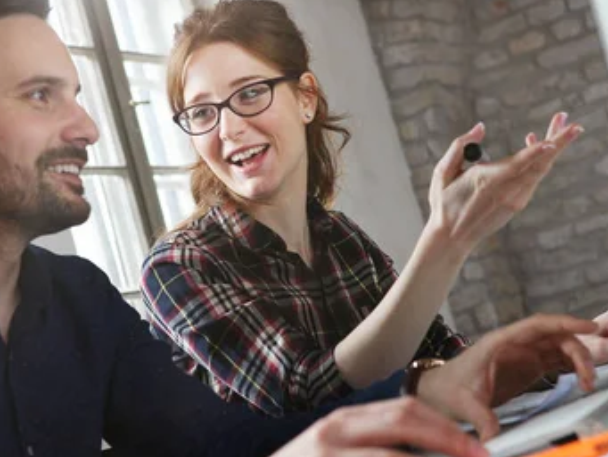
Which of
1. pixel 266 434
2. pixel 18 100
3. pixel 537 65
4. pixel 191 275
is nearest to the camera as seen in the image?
pixel 266 434

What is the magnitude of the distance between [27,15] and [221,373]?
475 mm

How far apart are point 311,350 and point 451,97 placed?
3.16 m

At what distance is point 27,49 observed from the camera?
4.14ft

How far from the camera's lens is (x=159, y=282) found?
1489 mm

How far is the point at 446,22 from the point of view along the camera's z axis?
14.8 ft

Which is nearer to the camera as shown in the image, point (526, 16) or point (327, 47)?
point (327, 47)

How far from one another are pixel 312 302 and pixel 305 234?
138 millimetres

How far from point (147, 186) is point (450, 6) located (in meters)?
2.12

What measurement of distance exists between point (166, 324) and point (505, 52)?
335cm

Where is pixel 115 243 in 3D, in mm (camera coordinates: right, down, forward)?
(-419, 34, 2648)

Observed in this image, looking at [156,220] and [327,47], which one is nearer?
[156,220]

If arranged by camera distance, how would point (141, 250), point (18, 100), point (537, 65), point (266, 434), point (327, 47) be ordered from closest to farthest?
point (266, 434) < point (18, 100) < point (141, 250) < point (327, 47) < point (537, 65)

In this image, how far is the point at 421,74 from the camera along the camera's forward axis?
4.22m

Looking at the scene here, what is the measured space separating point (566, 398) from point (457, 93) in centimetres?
368

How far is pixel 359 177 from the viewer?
3757 mm

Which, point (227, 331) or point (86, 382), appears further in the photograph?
point (227, 331)

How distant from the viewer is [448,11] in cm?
454

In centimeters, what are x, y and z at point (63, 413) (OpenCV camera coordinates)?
(-23, 17, 112)

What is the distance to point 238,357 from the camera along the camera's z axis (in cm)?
142

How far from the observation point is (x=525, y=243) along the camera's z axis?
4.53 m

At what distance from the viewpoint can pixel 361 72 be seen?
13.0 ft

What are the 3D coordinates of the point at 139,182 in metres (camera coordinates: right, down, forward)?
(-0.38, -0.11, 2.80)
